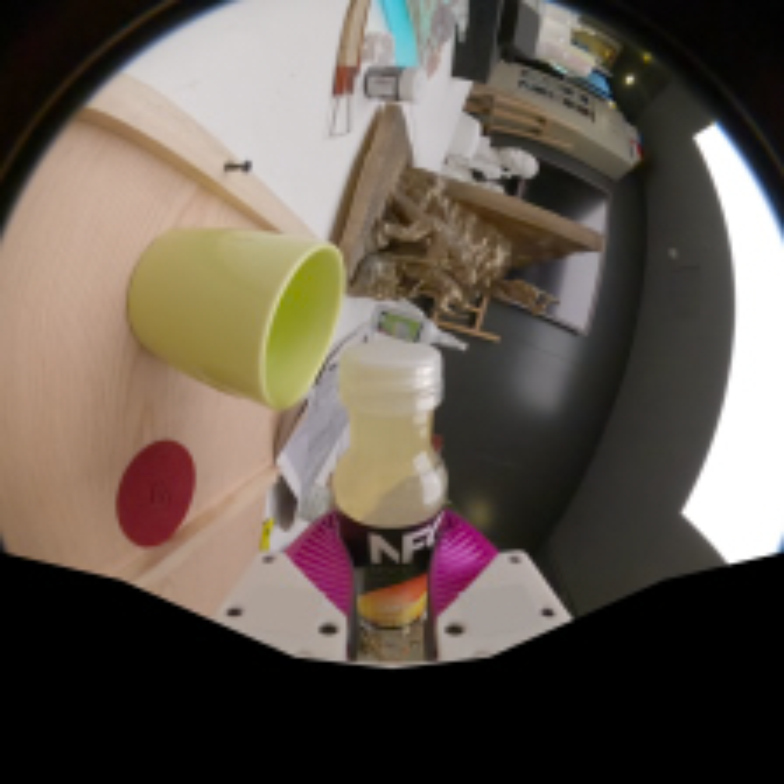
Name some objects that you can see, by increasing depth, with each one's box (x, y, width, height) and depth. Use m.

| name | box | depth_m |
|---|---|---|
| yellow-green cup | [130, 228, 216, 182] | 0.094 |
| red round coaster | [116, 441, 80, 105] | 0.158 |

